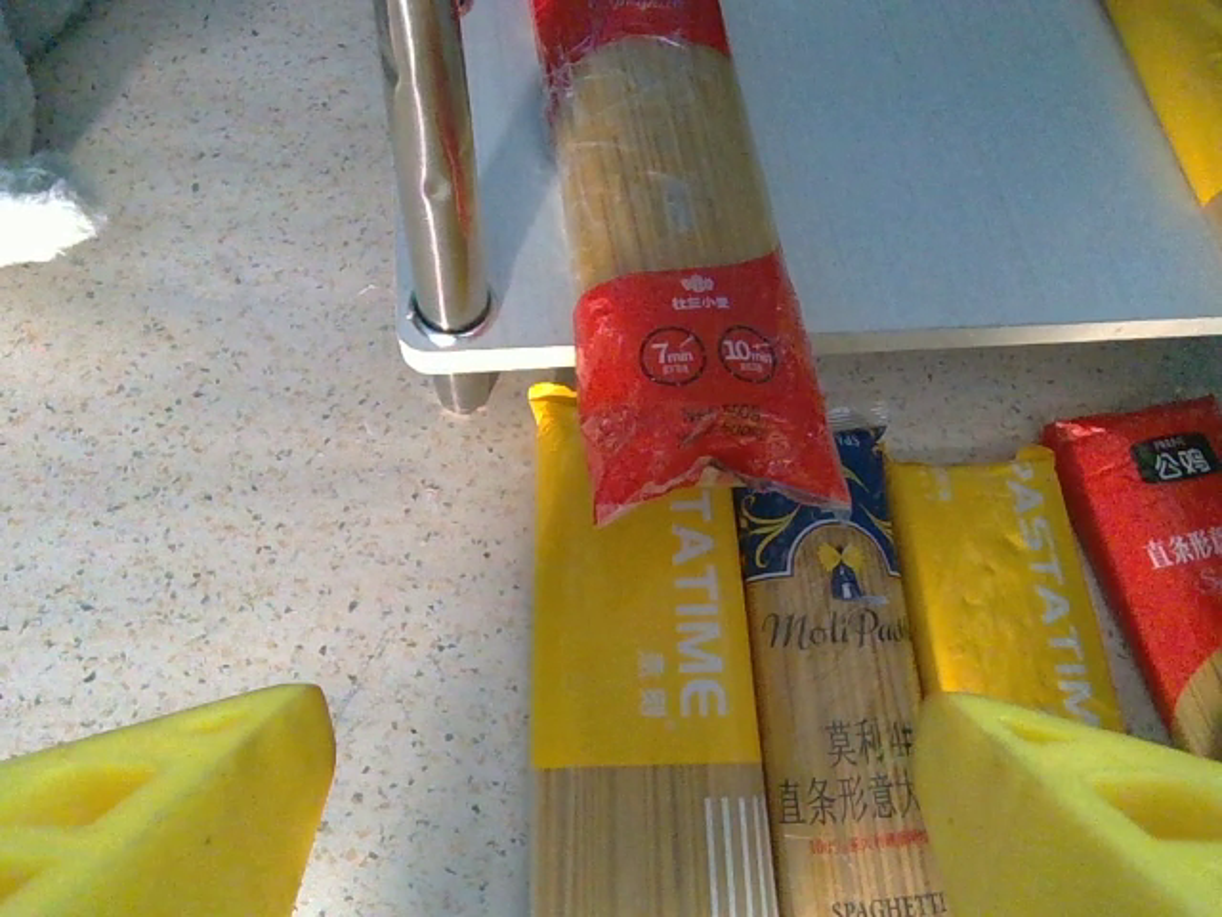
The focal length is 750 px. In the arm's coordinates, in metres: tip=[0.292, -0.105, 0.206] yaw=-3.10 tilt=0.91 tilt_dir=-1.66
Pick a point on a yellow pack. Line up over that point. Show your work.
Yellow pack: at (995, 587)
Going straight down, the gripper lands at: (536, 769)
Error right in the picture: about 0.176 m
Error up in the picture: about 0.067 m
Picture right, in the arm's axes = (cos(yaw), sin(yaw)) = (cos(-3.10), sin(-3.10)) = (-0.999, -0.042)
Picture up, in the arm's axes = (-sin(yaw), cos(yaw)) = (0.042, -0.999)
Move = error right * picture right + error up * picture up = 0.176 * (-0.999, -0.042) + 0.067 * (0.042, -0.999) = (-0.173, -0.074) m
Goal = tip + move = (0.292, -0.105) + (-0.173, -0.074) = (0.119, -0.179) m
Length of the move = sqrt((-0.173)^2 + (-0.074)^2) = 0.188 m
Lined up to begin with (within 0.02 m)? 0.188 >= 0.02, so no
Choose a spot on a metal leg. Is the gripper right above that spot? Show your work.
Metal leg: at (464, 392)
Going straight down, the gripper lands at: (536, 769)
Error right in the picture: about -0.036 m
Error up in the picture: about 0.143 m
Picture right, in the arm's axes = (cos(yaw), sin(yaw)) = (cos(-3.10), sin(-3.10)) = (-0.999, -0.042)
Picture up, in the arm's axes = (-sin(yaw), cos(yaw)) = (0.042, -0.999)
Move = error right * picture right + error up * picture up = -0.036 * (-0.999, -0.042) + 0.143 * (0.042, -0.999) = (0.042, -0.141) m
Goal = tip + move = (0.292, -0.105) + (0.042, -0.141) = (0.334, -0.246) m
Length of the move = sqrt(0.042^2 + (-0.141)^2) = 0.147 m
Lined up (within 0.02 m)? 0.147 >= 0.02, so no
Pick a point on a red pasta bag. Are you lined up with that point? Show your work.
Red pasta bag: at (697, 386)
Going straight down, the gripper lands at: (536, 769)
Error right in the picture: about 0.039 m
Error up in the picture: about 0.106 m
Picture right, in the arm's axes = (cos(yaw), sin(yaw)) = (cos(-3.10), sin(-3.10)) = (-0.999, -0.042)
Picture up, in the arm's axes = (-sin(yaw), cos(yaw)) = (0.042, -0.999)
Move = error right * picture right + error up * picture up = 0.039 * (-0.999, -0.042) + 0.106 * (0.042, -0.999) = (-0.035, -0.108) m
Goal = tip + move = (0.292, -0.105) + (-0.035, -0.108) = (0.257, -0.213) m
Length of the move = sqrt((-0.035)^2 + (-0.108)^2) = 0.114 m
Lined up (within 0.02 m)? 0.114 >= 0.02, so no
